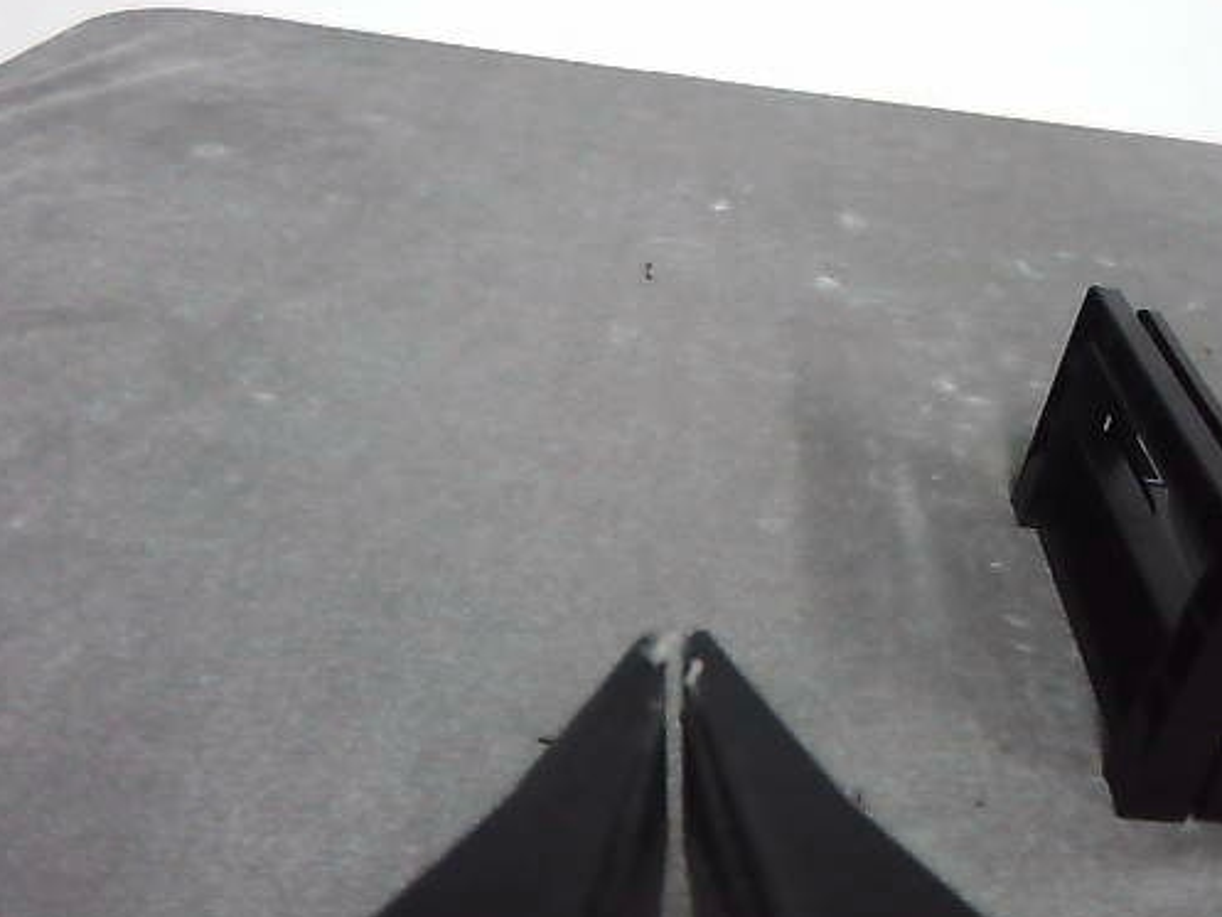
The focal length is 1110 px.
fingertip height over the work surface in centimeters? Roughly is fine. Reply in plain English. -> The drop is 12 cm.
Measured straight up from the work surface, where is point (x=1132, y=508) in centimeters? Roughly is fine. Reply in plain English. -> It's 5 cm up.
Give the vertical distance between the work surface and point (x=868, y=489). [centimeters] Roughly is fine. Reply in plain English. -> Its height is 0 cm.
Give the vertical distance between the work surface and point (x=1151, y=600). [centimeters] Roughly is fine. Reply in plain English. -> Its height is 4 cm.
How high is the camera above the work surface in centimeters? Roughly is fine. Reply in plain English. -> It's 21 cm up.
